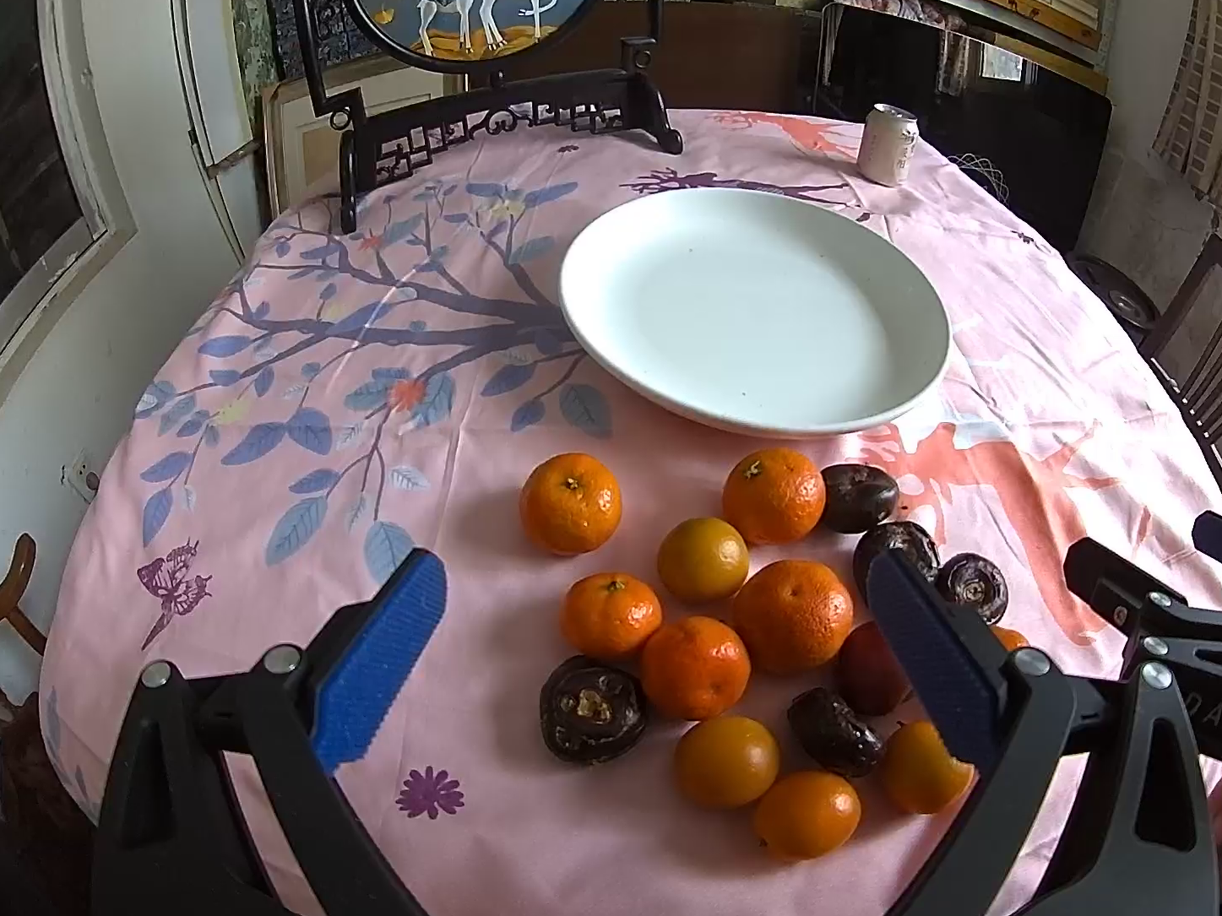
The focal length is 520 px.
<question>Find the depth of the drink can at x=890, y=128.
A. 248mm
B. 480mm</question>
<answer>B</answer>
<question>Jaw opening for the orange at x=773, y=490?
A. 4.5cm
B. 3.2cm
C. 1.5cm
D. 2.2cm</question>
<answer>A</answer>
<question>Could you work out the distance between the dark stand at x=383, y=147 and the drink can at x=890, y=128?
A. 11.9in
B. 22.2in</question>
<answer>B</answer>
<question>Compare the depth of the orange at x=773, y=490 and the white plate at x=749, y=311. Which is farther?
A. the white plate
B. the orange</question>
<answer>A</answer>
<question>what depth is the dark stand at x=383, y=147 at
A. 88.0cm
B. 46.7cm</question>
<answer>B</answer>
